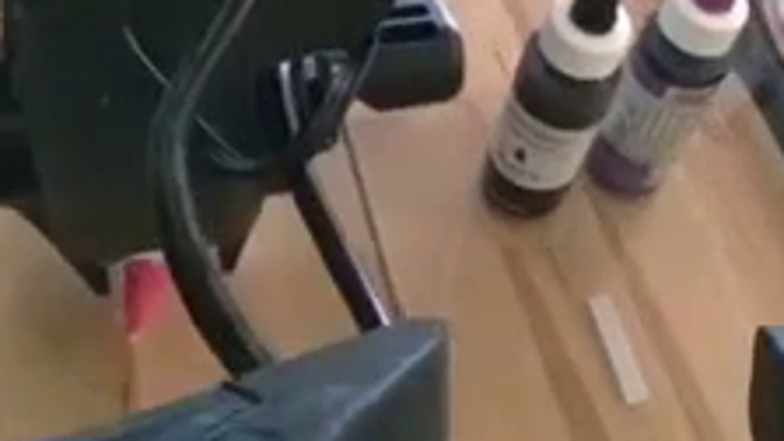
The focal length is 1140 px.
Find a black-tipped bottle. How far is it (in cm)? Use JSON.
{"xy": [582, 36], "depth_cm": 36.9}
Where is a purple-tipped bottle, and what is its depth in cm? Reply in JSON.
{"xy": [684, 54], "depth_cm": 39.4}
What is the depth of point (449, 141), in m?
0.45
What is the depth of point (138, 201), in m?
0.26
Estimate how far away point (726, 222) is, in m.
0.46
